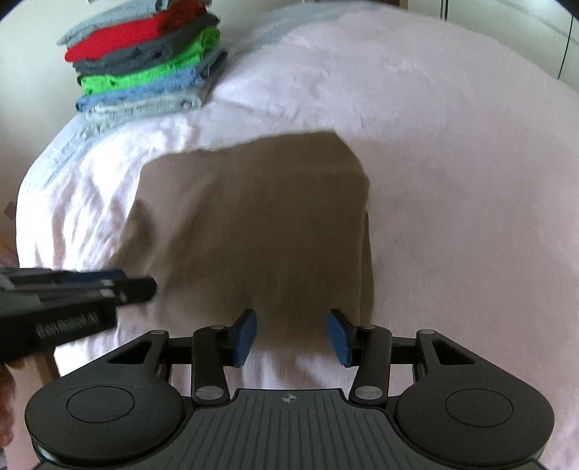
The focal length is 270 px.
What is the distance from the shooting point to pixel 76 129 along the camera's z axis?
0.462 m

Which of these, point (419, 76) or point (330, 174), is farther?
point (419, 76)

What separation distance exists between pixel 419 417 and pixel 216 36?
24.83 inches

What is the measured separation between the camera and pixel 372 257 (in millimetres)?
221

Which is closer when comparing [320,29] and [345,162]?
[345,162]

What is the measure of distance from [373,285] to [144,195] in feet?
0.750

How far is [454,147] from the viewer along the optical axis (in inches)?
11.02

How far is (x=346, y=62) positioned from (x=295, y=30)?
276mm

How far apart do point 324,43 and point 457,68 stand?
12.24 inches

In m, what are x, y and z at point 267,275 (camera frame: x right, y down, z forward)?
(-0.011, 0.015, 0.181)

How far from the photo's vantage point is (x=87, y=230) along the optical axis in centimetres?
27.2

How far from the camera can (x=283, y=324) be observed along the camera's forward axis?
0.170m

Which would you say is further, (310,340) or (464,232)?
(464,232)

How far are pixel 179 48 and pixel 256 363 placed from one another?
1.599 feet

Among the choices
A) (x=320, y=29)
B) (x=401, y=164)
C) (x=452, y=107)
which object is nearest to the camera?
(x=401, y=164)

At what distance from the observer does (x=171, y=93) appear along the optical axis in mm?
405

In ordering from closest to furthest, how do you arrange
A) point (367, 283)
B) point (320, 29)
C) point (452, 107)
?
point (367, 283), point (452, 107), point (320, 29)

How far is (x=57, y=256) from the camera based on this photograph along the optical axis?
25.9 centimetres

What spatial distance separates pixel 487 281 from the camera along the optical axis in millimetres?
192

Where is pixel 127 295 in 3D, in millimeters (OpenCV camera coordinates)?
(-82, 22, 123)

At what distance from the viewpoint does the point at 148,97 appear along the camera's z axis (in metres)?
0.403

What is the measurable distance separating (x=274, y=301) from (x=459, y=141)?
1.050 feet

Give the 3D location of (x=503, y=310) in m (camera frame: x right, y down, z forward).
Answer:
(0.192, 0.051, 0.174)
